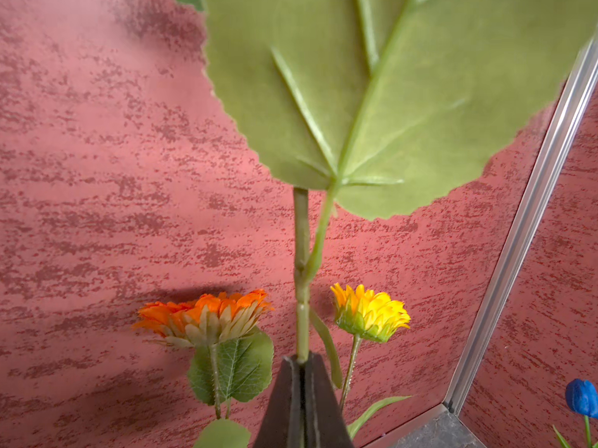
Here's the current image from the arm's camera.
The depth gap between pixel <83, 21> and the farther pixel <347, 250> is 18.0 cm.
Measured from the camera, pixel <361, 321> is 25.6 cm away.
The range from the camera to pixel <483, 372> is 64.7 cm.
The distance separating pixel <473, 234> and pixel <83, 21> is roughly 58.3 cm.
